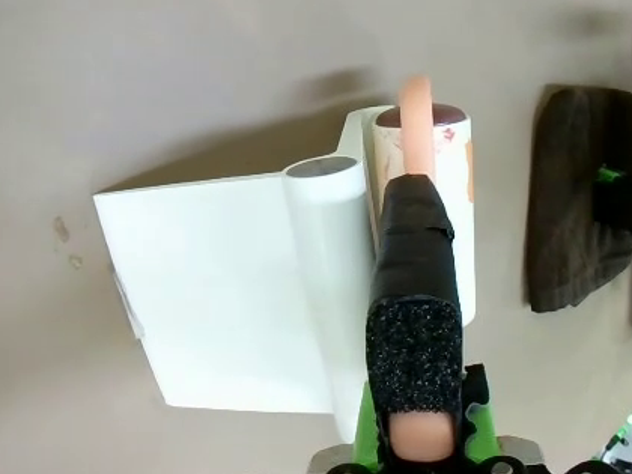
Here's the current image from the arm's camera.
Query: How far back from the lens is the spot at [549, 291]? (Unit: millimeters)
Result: 360 mm.
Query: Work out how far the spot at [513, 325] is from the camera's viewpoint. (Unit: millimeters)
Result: 372 mm.
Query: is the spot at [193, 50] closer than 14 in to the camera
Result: Yes.
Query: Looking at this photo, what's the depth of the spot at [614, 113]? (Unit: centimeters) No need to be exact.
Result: 36 cm.
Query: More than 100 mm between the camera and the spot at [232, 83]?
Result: Yes.
